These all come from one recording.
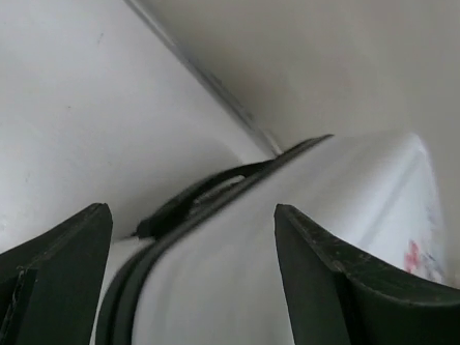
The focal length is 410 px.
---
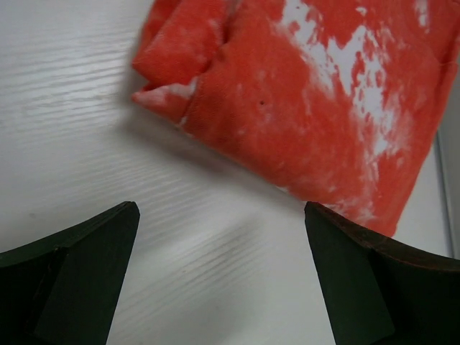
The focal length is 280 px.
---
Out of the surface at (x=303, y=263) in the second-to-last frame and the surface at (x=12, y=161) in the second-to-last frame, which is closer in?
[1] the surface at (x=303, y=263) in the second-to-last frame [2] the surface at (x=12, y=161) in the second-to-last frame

1

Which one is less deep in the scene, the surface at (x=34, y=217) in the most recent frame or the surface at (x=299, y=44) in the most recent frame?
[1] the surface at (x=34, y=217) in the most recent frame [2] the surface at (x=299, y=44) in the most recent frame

1

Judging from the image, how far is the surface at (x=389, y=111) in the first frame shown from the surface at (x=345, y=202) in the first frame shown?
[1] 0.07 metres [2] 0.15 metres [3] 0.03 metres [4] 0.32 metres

4

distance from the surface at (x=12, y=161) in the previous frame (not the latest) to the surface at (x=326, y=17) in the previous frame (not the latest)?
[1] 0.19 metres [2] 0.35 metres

2

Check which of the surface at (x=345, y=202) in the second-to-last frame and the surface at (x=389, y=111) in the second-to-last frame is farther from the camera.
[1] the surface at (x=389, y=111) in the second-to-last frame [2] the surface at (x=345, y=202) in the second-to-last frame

1

